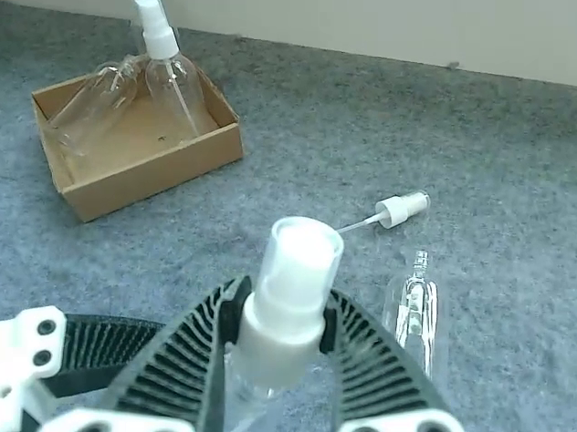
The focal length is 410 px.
Is the spot at pixel (92, 334) in excess of 6.2 cm from the lens? Reply YES or NO.
YES

Give the depth of the spot at pixel (273, 99) relative to the camera.
Approx. 46.0 cm

how far behind the spot at pixel (183, 267), depth-wise, is the spot at pixel (393, 140)?
Approx. 6.9 cm

Which is more close to camera, the spot at pixel (224, 293) or the spot at pixel (84, 101)?
The spot at pixel (224, 293)

If I'm looking through this camera, how far away is the spot at pixel (396, 420)?
Approx. 7.7 cm

